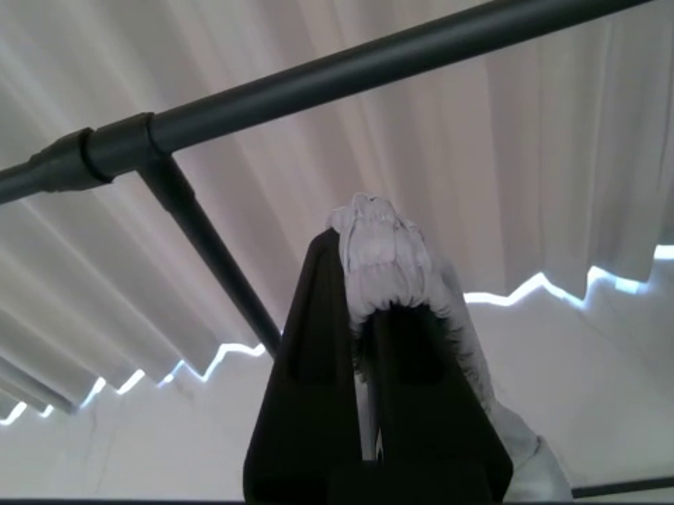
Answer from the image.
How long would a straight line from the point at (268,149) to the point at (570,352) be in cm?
96.6
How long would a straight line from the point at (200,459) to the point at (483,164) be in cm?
114.3
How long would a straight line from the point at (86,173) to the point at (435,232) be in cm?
105.7
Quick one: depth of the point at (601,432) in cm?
111.4
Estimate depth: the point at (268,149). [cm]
102.5
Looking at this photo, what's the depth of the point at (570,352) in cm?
126.4
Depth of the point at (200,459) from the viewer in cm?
132.6
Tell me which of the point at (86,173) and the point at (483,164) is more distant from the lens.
point at (483,164)
